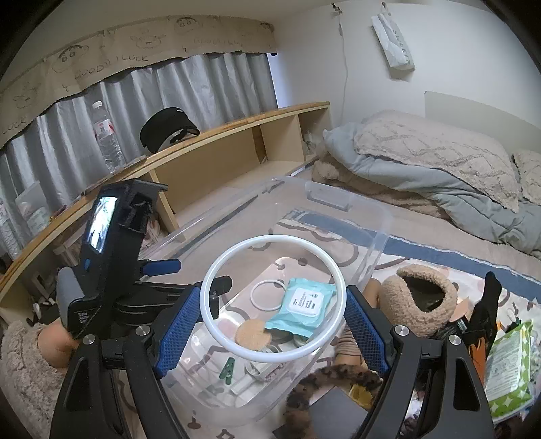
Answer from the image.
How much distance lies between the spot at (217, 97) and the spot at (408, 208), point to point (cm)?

Approximately 96.5 centimetres.

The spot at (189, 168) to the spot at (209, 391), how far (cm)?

Approximately 80.2 centimetres.

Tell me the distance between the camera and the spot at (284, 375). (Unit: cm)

Approximately 13.9 centimetres.

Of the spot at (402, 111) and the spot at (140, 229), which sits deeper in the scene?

The spot at (402, 111).

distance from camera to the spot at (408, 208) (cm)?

Approximately 60.7 centimetres.

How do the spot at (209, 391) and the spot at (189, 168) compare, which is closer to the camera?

The spot at (209, 391).

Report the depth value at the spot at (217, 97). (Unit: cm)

Approximately 83.5 centimetres.

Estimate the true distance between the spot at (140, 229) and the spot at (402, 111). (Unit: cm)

Approximately 116.3 centimetres.

